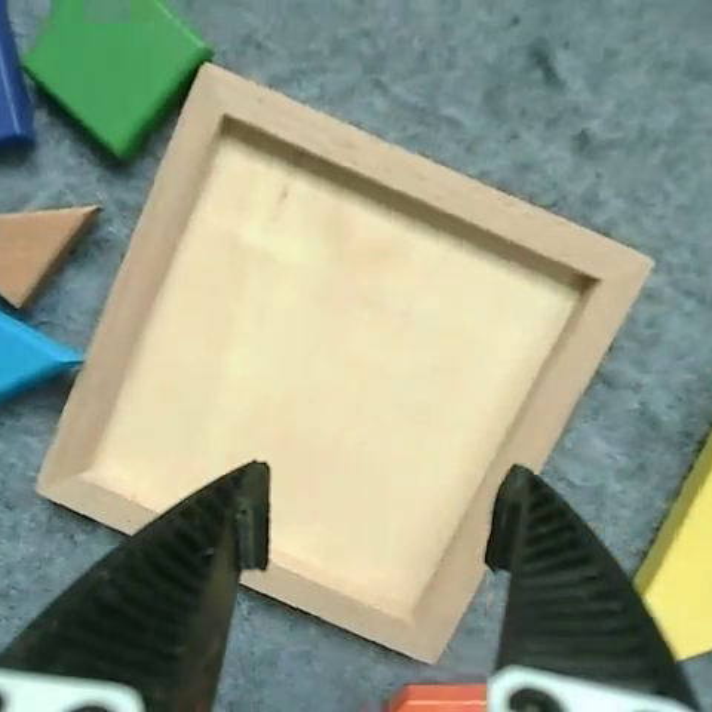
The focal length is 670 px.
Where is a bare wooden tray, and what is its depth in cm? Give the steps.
Pixel: (429, 189)
Edge pixels: (118, 276), (543, 463)
Apparent size = √((543 - 118)² + (463 - 276)²) = 464 px
True size ≈ 11.7 cm
Depth = focal length × true size / apparent size = 670 × 11.7 / 464 = 16.9 cm
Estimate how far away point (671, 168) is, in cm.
16.3
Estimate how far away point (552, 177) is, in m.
0.165
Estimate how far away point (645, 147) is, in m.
0.163
